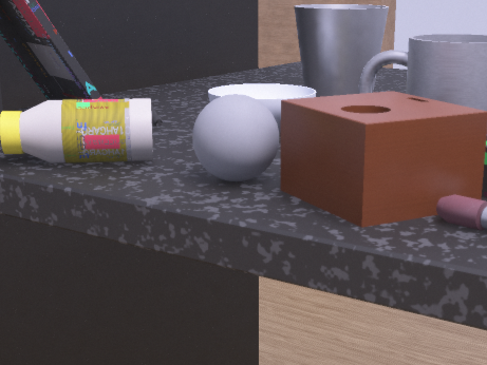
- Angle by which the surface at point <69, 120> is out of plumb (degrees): 30
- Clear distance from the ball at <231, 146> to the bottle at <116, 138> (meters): 0.043
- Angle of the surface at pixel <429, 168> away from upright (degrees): 0
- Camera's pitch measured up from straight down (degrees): 76
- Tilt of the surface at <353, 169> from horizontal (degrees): 90
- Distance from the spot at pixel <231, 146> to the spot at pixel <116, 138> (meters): 0.105
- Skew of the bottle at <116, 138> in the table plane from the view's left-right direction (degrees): 6
